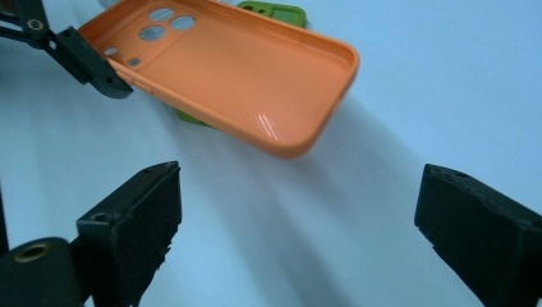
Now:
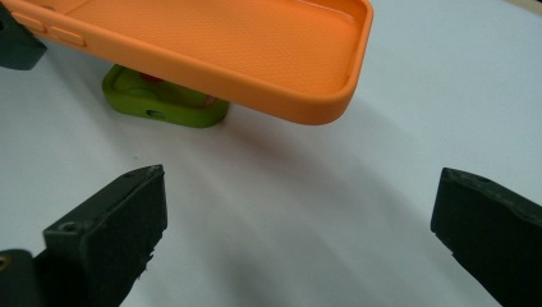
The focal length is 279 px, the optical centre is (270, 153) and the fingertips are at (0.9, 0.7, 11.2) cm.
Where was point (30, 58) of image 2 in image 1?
[124, 95]
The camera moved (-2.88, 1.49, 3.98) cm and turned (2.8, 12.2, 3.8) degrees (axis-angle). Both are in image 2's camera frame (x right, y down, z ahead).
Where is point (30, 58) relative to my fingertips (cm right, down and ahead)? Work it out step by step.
In image 1: (124, 95)
Lens distortion: small
Corrected for the turn = (124, 95) rotated by (-2.8, -12.2, -3.8) degrees = (35, 115)
Disparity in y = 115 − 58 = 57 px
Pixels from centre = 115 − 153 = -38 px
Depth = (focal length × move down − pixels from centre × move ahead) / disparity = (279 × 1.49 − (-38) × 3.98) / 57 = (415.71 − (-151.24)) / 57 = 566.95 / 57 = 9.9 cm
Right of the camera = (x − centre x) × depth / focal length = (30 − 270) × 9.9 / 279 = -8.5 cm
Down from the camera = (y − centre y) × depth / focal length = (58 − 153) × 9.9 / 279 = -3.4 cm
Offset = (right, down, depth) − fingertips = (-8.5, -3.4, 9.9) − (0.9, 0.7, 11.2) = (-9.4, -4.1, -1.3) cm
Between the fingers? no
